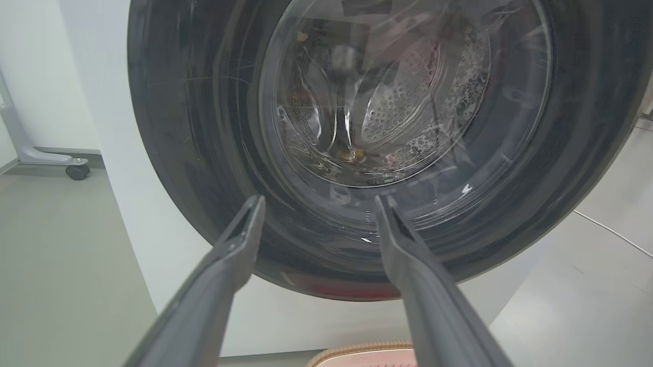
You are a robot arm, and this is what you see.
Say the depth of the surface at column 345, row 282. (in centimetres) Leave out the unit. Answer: 35.1
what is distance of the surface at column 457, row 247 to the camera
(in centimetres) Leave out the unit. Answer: 37.1
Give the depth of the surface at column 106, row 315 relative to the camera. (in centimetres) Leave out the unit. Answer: 53.1
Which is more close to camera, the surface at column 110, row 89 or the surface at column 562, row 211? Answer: surface at column 110, row 89
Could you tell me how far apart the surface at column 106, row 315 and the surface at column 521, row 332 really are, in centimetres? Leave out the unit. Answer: 96.6
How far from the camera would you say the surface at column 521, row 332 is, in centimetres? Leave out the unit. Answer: 68.0
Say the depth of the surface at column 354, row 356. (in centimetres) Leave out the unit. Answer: 40.9
